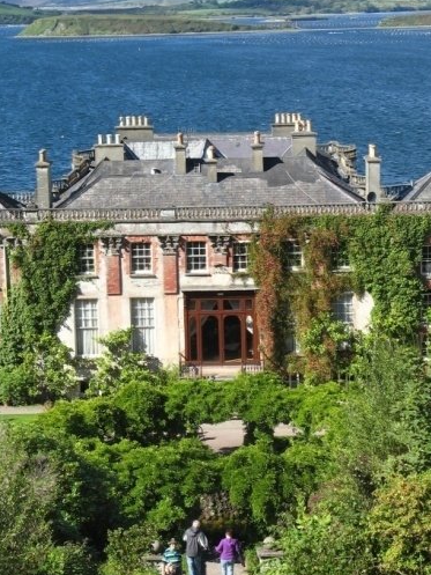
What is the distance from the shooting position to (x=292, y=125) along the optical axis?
6834 centimetres

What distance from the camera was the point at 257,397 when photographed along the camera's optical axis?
42506 mm

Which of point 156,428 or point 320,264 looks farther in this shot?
point 320,264

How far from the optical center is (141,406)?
41.7 metres

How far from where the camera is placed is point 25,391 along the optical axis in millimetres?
50975

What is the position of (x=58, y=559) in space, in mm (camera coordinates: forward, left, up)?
(27222, 3094, -5348)

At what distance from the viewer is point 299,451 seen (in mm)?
37608

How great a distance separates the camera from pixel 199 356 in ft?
172

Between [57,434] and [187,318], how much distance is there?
15483 millimetres

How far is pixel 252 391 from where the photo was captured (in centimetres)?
4282

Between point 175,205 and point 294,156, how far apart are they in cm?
680

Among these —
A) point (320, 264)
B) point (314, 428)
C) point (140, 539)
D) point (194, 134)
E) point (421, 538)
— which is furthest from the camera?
point (194, 134)

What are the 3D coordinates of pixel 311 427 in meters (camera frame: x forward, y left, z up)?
(40.91, -2.85, -4.15)

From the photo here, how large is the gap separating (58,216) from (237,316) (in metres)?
7.74

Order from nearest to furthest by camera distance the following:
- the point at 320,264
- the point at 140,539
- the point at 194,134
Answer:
1. the point at 140,539
2. the point at 320,264
3. the point at 194,134

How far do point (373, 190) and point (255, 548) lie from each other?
933 inches

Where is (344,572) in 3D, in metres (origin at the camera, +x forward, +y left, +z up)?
(25.52, -2.40, -5.27)

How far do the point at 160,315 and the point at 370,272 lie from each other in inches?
318

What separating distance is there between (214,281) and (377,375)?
1644 cm

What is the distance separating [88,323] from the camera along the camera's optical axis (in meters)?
52.3

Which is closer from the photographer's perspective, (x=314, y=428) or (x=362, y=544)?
(x=362, y=544)

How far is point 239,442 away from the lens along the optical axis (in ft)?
149

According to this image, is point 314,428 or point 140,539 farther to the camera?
point 314,428
